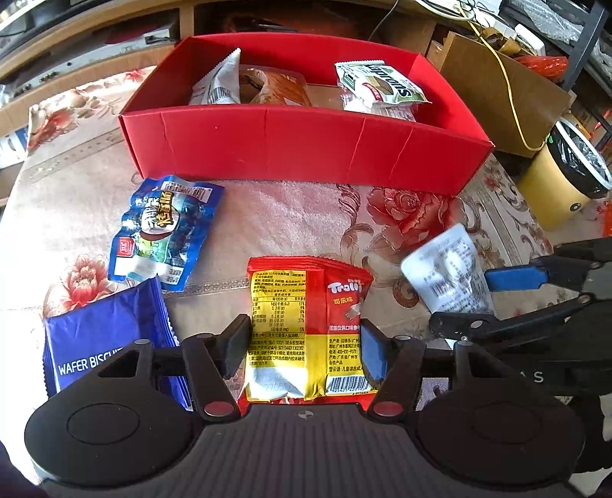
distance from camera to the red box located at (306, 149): 7.5in
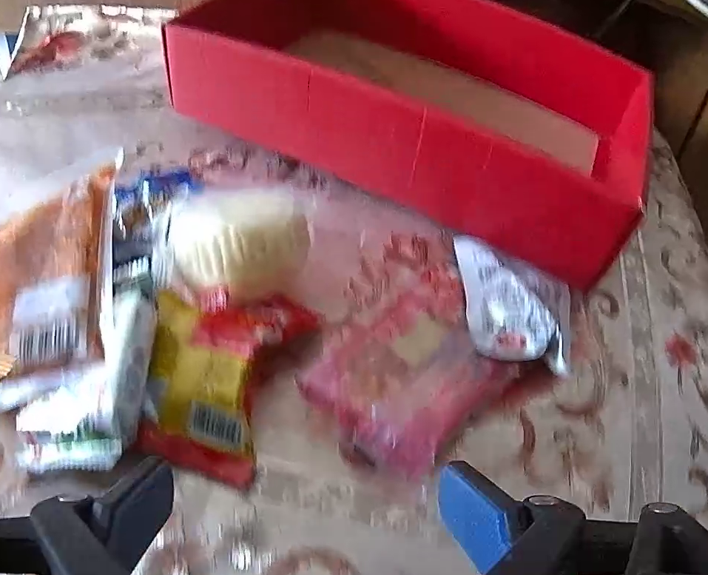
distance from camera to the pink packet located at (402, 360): 8.7in
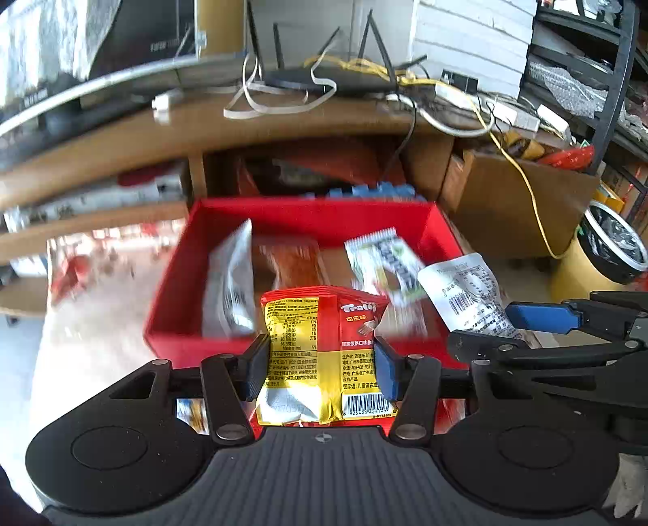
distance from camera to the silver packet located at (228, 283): 10.6in
